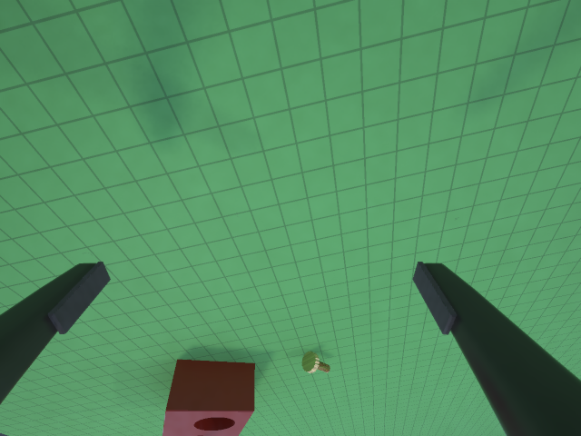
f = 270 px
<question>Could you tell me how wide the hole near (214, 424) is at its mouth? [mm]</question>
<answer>29</answer>
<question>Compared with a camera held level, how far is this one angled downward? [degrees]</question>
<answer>51</answer>
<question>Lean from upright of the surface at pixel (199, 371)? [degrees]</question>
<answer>0</answer>
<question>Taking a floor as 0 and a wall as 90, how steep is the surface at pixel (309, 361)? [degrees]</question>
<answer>90</answer>
